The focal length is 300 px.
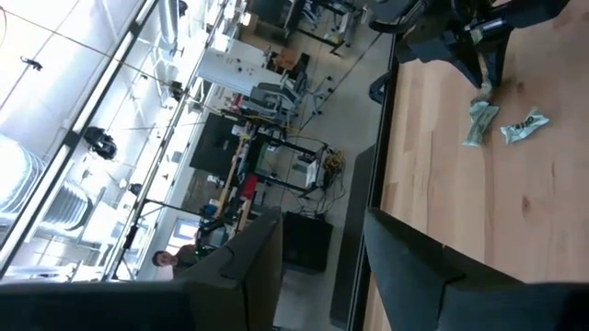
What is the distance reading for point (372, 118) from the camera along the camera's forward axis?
112.95 inches

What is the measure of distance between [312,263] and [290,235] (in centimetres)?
32.2

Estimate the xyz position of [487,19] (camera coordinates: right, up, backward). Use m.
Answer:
(0.210, 0.165, -0.325)

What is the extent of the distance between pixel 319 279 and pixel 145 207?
9.455 feet

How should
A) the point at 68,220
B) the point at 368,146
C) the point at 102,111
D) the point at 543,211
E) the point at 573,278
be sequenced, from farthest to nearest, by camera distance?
the point at 102,111
the point at 68,220
the point at 368,146
the point at 543,211
the point at 573,278

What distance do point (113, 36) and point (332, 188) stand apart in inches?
129.16

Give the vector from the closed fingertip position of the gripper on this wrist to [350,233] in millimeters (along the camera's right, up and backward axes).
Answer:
(406, -496, -2237)

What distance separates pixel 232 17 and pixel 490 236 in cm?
516.0

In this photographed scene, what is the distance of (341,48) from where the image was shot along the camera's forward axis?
14.465 feet

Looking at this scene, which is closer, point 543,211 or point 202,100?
point 543,211

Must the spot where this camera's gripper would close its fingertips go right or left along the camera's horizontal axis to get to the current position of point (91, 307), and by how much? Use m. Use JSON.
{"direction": "left", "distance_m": 0.035}

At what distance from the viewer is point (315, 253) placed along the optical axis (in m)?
2.752

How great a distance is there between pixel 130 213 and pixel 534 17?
4.812m

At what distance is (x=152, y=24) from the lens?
435.5 centimetres

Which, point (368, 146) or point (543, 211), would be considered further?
point (368, 146)

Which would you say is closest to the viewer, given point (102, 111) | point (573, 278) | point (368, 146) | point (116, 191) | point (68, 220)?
point (573, 278)

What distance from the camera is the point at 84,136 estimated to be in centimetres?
344.7

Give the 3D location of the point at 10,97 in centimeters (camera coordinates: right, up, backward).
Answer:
(-250.1, 62.6, -257.7)

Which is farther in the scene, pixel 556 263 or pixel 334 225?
pixel 334 225

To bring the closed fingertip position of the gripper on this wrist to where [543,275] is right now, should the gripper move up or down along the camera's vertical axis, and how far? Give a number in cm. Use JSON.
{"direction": "down", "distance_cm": 7.7}

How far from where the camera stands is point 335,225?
2891mm

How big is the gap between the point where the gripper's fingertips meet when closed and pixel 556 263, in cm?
27.3

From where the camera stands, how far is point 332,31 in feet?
14.374

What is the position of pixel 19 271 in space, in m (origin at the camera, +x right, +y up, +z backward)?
(-2.611, -0.971, -2.780)

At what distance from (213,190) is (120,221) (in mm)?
1523

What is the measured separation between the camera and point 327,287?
8.501 ft

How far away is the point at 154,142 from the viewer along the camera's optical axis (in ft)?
15.094
